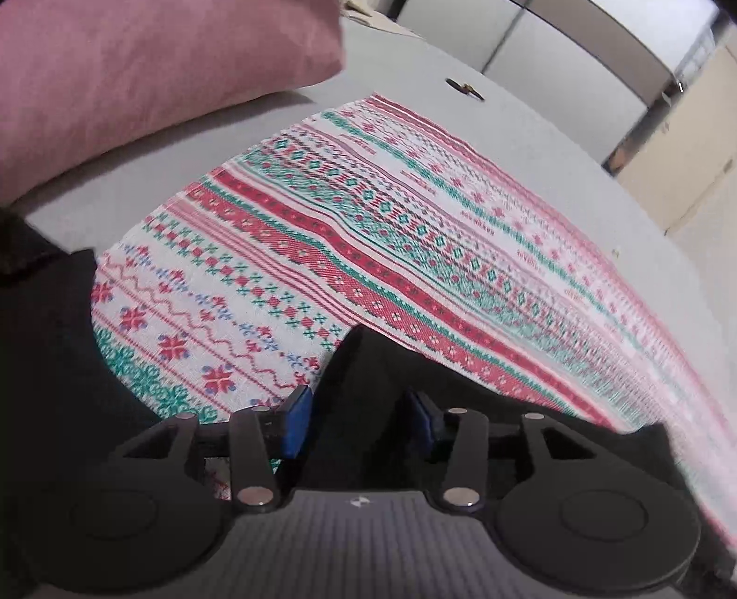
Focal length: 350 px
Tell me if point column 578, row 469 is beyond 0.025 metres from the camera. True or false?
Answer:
True.
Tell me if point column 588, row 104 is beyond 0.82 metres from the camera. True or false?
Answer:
True.
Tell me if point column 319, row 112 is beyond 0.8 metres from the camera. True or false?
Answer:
False.
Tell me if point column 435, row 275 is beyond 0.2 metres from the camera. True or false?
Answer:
True.
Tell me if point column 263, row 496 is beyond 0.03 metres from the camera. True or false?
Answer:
True.
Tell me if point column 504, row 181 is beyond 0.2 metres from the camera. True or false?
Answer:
True.
